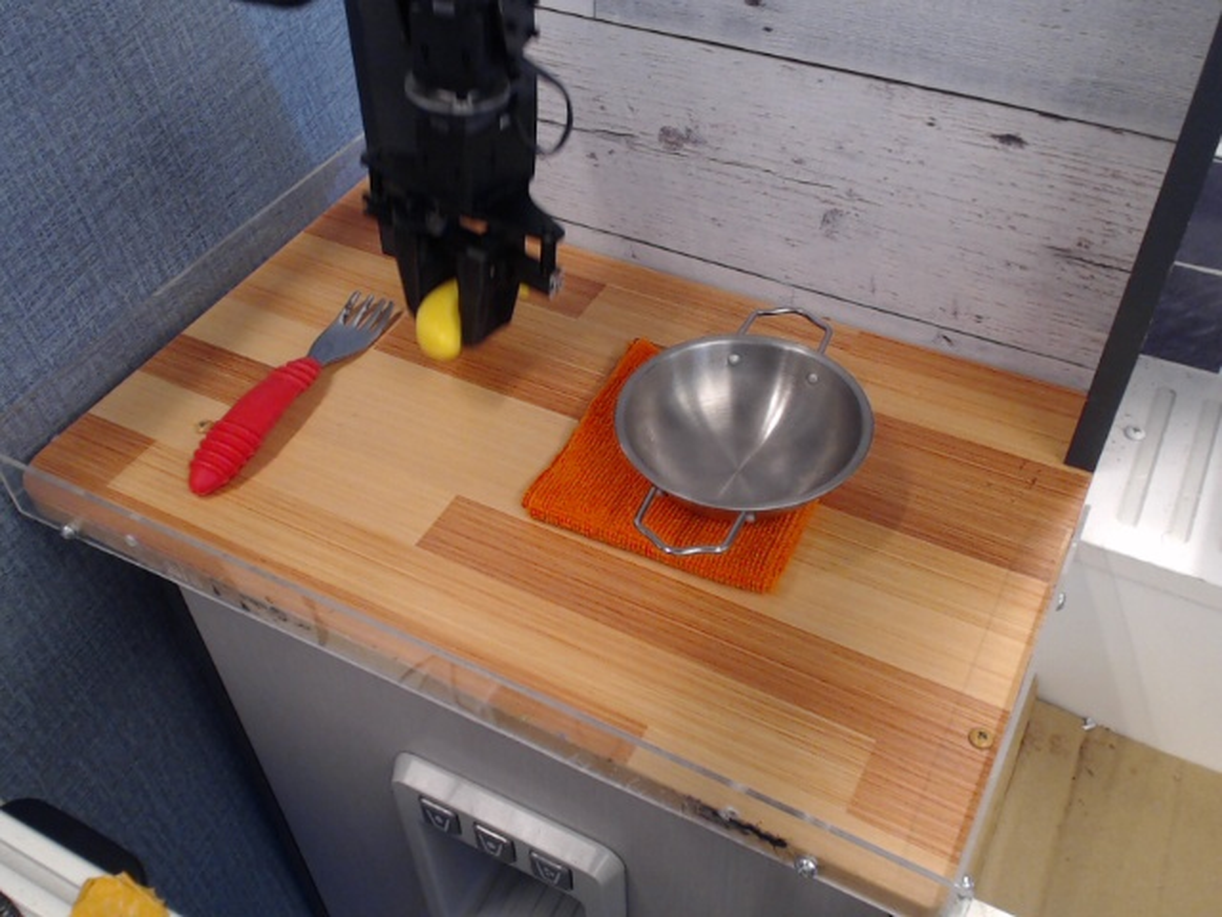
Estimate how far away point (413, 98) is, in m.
0.439
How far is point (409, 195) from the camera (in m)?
0.491
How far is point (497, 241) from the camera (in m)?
0.474
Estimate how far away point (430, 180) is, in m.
0.469
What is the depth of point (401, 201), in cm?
49.3
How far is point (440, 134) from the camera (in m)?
0.452
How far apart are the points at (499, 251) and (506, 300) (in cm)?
4.1
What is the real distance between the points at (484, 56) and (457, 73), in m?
0.013
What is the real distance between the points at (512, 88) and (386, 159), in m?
0.069
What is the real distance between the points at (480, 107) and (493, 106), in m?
0.006
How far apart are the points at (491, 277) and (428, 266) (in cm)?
4.6
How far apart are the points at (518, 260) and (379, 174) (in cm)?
7.8
